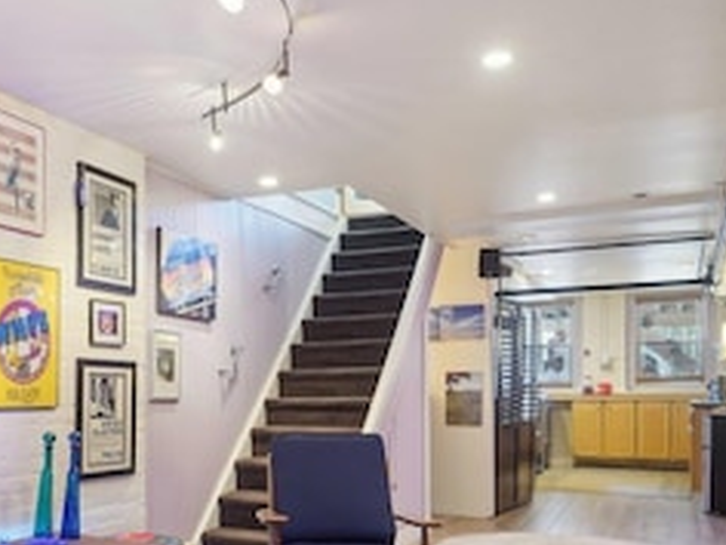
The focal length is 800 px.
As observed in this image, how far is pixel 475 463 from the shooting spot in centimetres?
749

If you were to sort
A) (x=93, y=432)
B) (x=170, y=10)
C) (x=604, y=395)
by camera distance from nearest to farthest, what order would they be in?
(x=170, y=10), (x=93, y=432), (x=604, y=395)

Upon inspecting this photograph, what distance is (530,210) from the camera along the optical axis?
6.48 metres

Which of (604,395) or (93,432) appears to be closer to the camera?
(93,432)

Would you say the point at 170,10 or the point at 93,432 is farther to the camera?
the point at 93,432

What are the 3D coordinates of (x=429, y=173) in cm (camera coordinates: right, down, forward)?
(35, -57, 539)

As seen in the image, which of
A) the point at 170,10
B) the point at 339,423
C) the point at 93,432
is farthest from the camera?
the point at 339,423

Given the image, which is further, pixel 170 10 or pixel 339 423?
pixel 339 423

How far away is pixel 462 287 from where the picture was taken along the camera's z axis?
25.4 ft

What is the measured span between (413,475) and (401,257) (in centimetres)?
216

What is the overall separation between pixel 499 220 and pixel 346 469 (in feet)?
11.2

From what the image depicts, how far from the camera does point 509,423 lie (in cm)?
794

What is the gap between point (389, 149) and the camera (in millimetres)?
4817

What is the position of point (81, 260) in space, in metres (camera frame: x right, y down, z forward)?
(-1.50, -0.06, 4.09)

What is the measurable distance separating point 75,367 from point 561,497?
629 centimetres

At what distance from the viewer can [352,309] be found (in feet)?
24.0

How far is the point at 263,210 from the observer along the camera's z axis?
652cm

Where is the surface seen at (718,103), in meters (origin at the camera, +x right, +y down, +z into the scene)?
(1.56, -0.73, 4.30)

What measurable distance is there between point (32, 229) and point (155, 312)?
1217mm

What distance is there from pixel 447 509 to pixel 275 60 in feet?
17.0

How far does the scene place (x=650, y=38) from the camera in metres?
3.54

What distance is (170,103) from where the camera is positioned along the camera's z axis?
3.90 m

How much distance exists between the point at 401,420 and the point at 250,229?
1937 millimetres
